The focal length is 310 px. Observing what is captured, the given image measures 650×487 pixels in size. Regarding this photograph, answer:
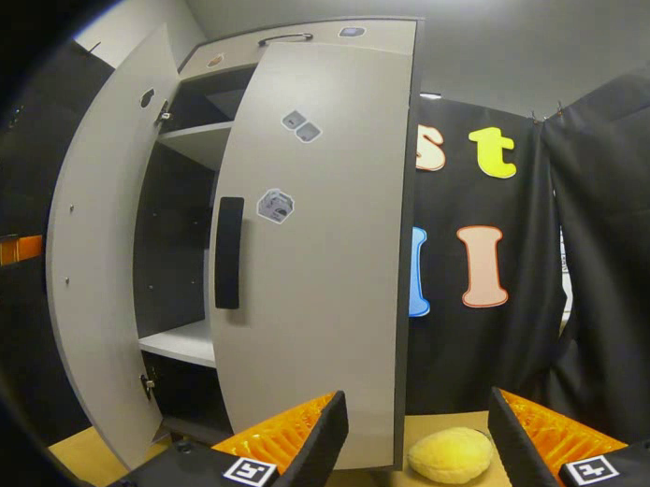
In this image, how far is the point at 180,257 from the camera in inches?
25.49

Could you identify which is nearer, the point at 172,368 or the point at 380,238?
the point at 380,238

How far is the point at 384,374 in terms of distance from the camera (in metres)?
0.369

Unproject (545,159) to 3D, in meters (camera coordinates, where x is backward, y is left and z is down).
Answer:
(-0.867, -0.801, -0.397)

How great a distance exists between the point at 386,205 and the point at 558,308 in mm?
818

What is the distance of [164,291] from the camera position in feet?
1.950

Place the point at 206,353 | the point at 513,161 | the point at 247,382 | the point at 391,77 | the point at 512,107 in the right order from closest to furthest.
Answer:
1. the point at 247,382
2. the point at 391,77
3. the point at 206,353
4. the point at 513,161
5. the point at 512,107

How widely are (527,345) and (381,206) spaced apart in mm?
804

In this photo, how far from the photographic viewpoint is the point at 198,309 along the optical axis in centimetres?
70.9

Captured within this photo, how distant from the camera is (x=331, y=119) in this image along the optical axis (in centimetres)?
37.7

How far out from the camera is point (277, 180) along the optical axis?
0.364 m

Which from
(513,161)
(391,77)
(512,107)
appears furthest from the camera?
(512,107)

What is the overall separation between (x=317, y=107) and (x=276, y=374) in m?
0.401

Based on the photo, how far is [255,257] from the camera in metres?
0.358

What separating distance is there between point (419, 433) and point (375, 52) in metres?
0.993

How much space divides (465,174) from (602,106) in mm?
593

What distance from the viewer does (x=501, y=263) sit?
0.826m

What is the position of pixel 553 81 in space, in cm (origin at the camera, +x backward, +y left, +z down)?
(-113.8, -121.8, -117.9)

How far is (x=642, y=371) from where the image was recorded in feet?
1.102

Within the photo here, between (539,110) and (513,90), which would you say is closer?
(539,110)

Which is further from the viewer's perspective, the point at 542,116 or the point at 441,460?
the point at 542,116

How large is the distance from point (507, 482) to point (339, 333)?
1.867ft

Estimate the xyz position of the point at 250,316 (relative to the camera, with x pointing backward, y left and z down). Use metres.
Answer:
(-0.350, 0.096, 0.096)
